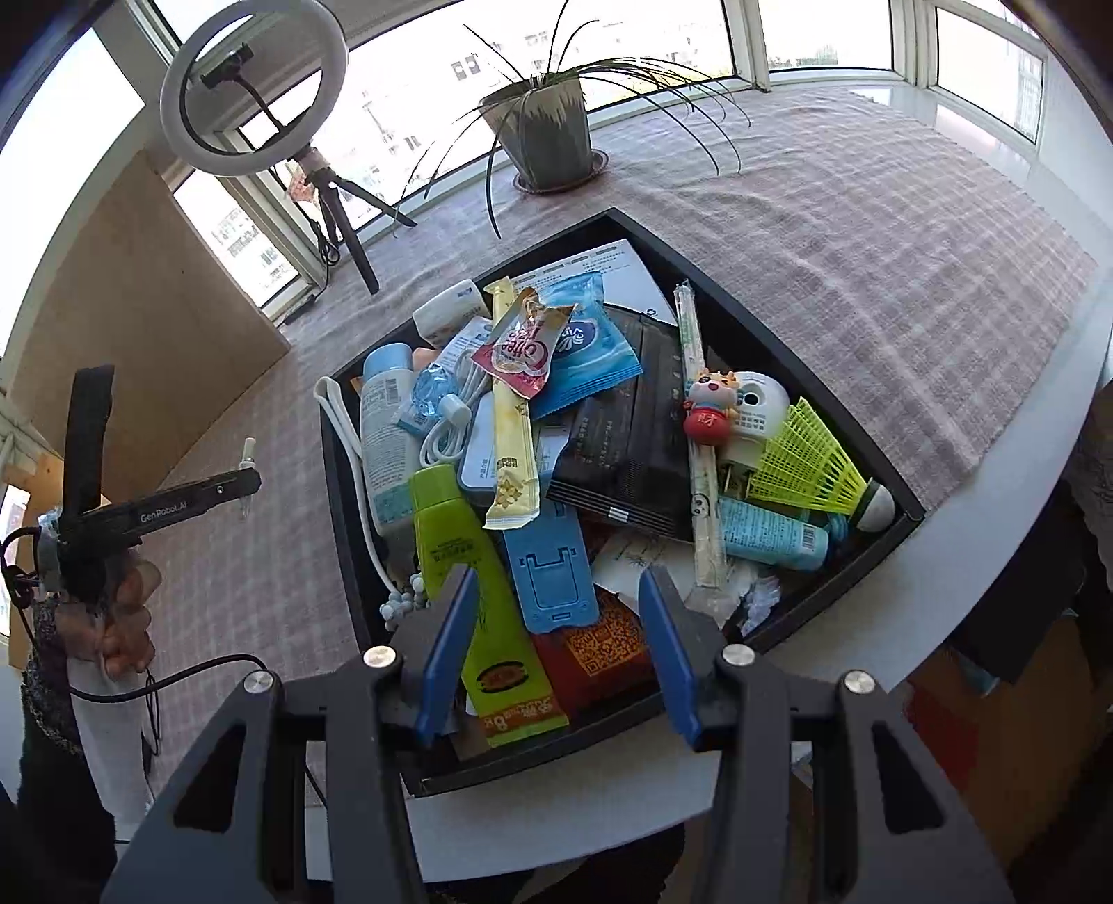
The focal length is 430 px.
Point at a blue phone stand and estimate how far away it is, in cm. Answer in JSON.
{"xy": [557, 571], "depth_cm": 18.9}
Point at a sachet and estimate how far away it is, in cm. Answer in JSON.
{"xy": [526, 348], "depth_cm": 21.7}
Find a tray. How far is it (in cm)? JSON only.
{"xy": [801, 390], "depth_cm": 20.9}
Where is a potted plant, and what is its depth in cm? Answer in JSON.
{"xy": [550, 133], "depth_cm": 37.6}
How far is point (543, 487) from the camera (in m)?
0.191
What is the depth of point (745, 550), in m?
0.189
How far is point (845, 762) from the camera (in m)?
0.046
